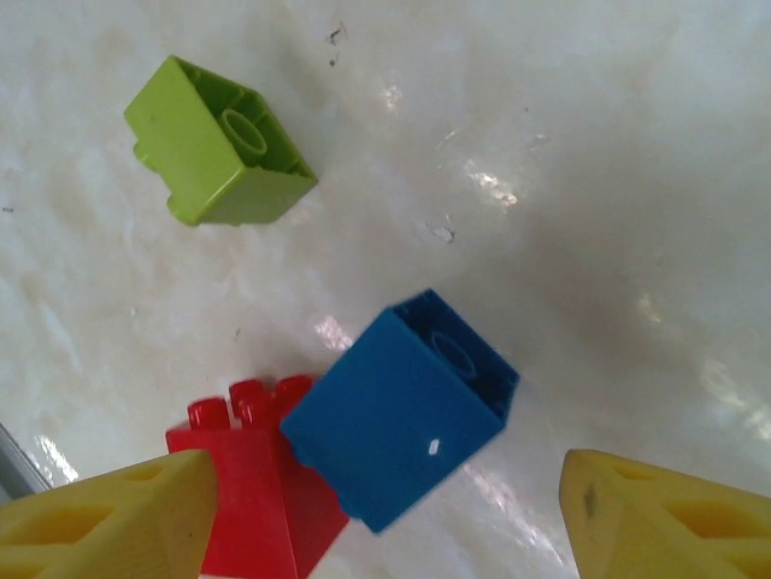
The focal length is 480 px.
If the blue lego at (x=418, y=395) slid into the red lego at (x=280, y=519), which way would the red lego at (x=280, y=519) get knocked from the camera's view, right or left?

Left.

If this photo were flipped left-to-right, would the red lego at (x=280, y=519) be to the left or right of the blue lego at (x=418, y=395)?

Right.

